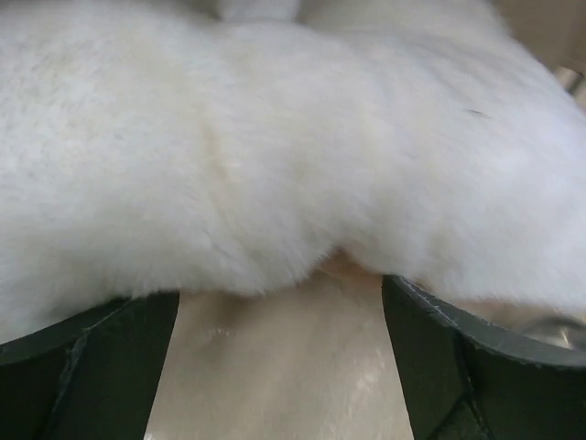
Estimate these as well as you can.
Query: Give me the fingertip distance to the fur seen at (x=276, y=137).
Result: That's about 0.067 metres.
